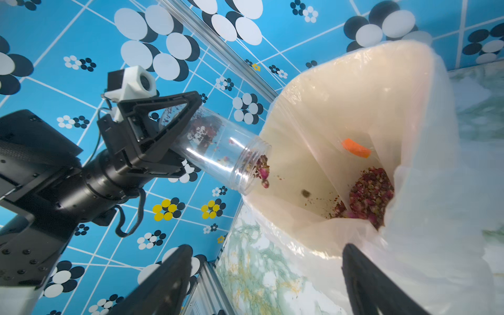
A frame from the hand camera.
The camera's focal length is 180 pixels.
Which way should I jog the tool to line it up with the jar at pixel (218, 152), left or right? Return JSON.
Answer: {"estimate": "left"}
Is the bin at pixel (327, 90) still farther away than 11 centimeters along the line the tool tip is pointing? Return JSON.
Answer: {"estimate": true}
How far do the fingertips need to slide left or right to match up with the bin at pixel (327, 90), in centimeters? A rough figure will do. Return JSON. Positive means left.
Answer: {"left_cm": -10}
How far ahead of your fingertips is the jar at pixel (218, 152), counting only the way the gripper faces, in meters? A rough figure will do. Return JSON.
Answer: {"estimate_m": 0.11}
